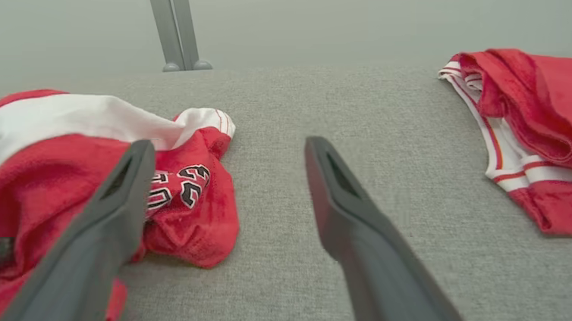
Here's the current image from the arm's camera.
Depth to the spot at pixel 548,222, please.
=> About 23.6 centimeters.
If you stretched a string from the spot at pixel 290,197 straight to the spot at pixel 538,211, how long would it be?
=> About 13.8 centimeters.
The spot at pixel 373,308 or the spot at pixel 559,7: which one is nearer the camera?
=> The spot at pixel 373,308.
